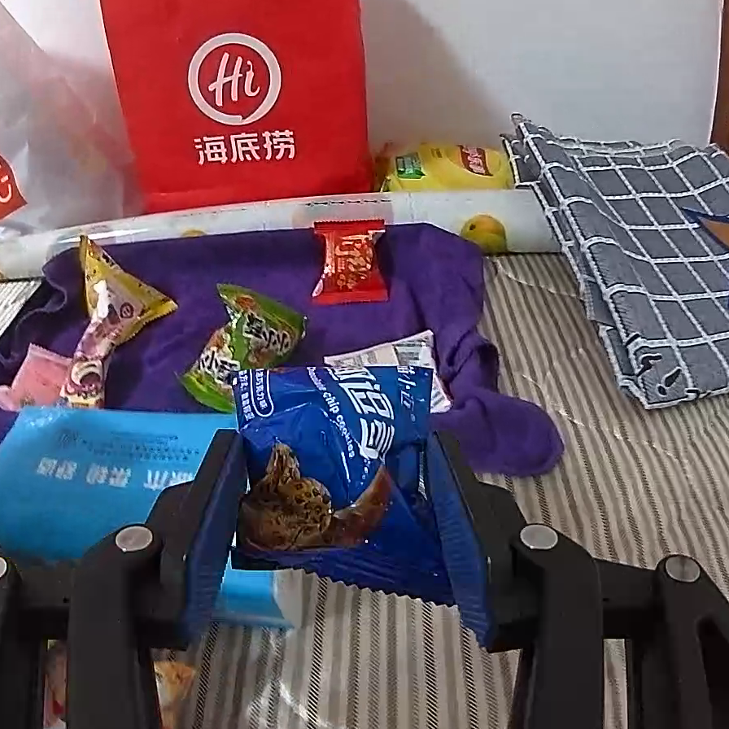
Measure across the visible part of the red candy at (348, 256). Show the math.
Physical size ≈ 6.5 cm
Edges: (347, 221), (350, 302)
Apparent size = √((350 - 347)² + (302 - 221)²) = 81 px
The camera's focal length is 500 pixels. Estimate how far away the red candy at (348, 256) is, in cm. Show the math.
Distance from the camera = focal length · physical size / apparent size = 500 · 6.5 / 81 = 40.1 cm
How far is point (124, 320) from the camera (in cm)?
34.5
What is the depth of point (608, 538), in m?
0.206
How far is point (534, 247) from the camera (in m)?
0.409
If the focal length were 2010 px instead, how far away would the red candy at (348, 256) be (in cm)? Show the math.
Distance from the camera = focal length · physical size / apparent size = 2010 · 6.5 / 81 = 161.3 cm
